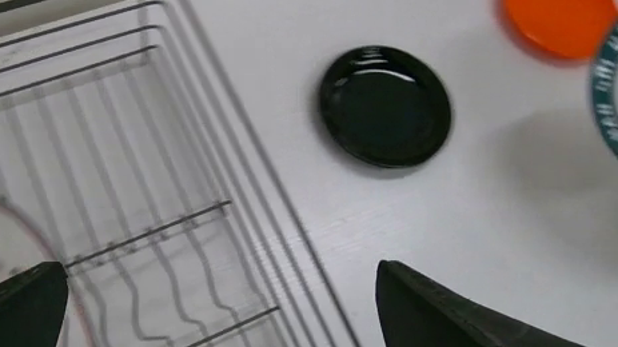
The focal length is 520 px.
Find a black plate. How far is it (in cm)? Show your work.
Pixel: (386, 111)
Opposite edges: (328, 69), (441, 145)
Apparent span = √((441 − 328)² + (145 − 69)²) = 136 px
Actual span ≈ 14.5 cm
Distance = focal length × actual span / apparent span = 520 × 14.5 / 136 = 55.4 cm
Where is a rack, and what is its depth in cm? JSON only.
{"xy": [102, 118], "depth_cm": 53.4}
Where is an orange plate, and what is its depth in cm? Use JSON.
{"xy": [558, 4], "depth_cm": 64.4}
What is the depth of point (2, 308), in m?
0.112
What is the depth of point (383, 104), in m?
0.569
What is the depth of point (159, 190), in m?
0.516
